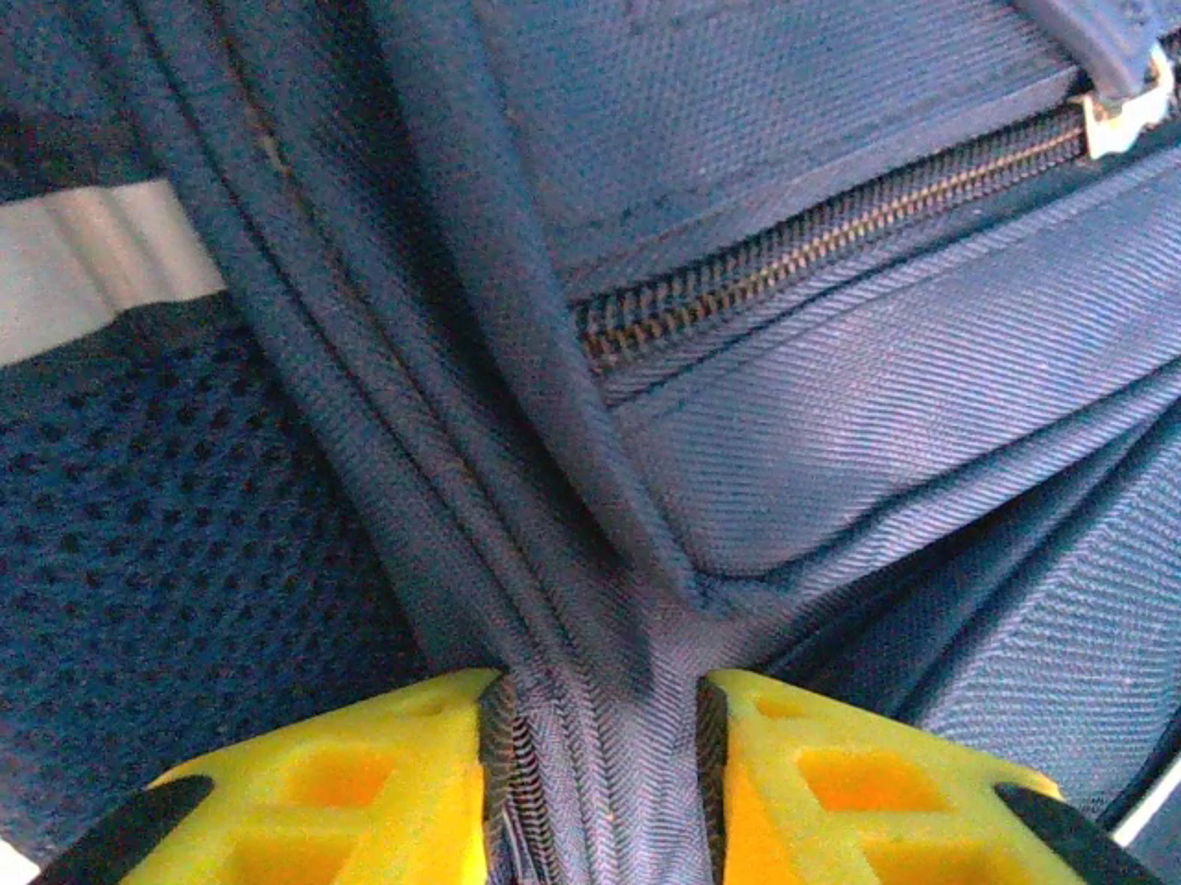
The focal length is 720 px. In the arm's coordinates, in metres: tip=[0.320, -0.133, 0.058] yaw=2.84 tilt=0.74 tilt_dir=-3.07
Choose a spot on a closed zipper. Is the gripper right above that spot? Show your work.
Closed zipper: at (831, 233)
Going straight down, the gripper lands at: (600, 705)
Error right in the picture ≈ 0.026 m
Error up in the picture ≈ 0.059 m
Picture right, in the arm's axes = (cos(yaw), sin(yaw)) = (cos(2.84), sin(2.84)) = (-0.955, 0.297)
Picture up, in the arm's axes = (-sin(yaw), cos(yaw)) = (-0.297, -0.955)
Move = error right × picture right + error up × picture up = 0.026 × (-0.955, 0.297) + 0.059 × (-0.297, -0.955) = (-0.042, -0.049) m
Goal = tip + move = (0.320, -0.133) + (-0.042, -0.049) = (0.278, -0.182) m
Distance to move = √((-0.042)² + (-0.049)²) = 0.065 m
Lined up (within 0.02 m)? 0.065 ≥ 0.02, so no
